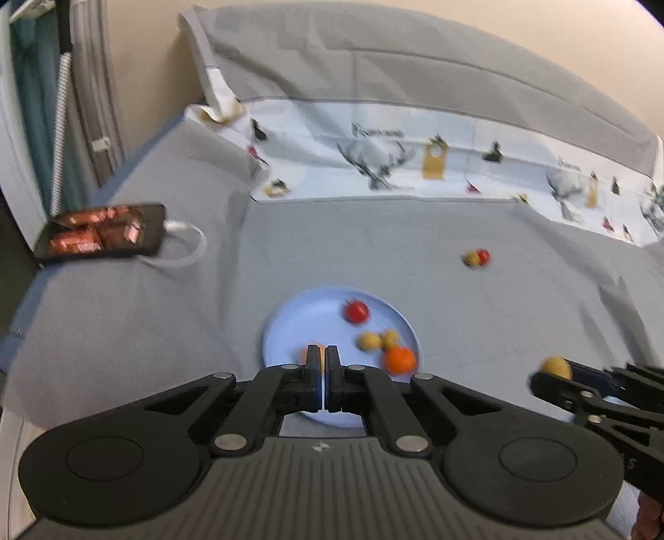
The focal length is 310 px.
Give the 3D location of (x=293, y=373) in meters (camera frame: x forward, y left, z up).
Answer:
(0.105, 0.011, -0.033)

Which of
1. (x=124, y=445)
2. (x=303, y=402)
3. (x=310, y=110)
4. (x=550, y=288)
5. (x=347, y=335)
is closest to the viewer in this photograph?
(x=124, y=445)

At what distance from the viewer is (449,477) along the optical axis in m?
0.047

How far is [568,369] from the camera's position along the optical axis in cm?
15.3

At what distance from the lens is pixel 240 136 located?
1.813 feet

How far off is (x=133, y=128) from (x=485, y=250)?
106.3 centimetres

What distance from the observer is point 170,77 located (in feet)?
2.262

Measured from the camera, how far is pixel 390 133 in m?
0.656

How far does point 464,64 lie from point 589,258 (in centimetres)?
55.4

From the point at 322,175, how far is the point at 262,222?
213mm

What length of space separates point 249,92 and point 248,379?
0.577 meters

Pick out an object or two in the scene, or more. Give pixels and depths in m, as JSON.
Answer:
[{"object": "small orange", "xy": [399, 359], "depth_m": 0.362}, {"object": "phone", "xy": [102, 234], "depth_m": 0.262}, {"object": "red tomato", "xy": [357, 312], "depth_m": 0.414}, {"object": "blue plate", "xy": [291, 328], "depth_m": 0.399}]

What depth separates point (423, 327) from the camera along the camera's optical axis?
438mm

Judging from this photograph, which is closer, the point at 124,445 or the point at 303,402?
the point at 124,445

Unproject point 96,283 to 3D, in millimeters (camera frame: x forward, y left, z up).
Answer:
(235, 215, -5)

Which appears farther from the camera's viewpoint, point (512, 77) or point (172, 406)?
point (512, 77)

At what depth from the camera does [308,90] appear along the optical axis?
0.585 meters

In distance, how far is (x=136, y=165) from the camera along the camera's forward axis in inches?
14.45
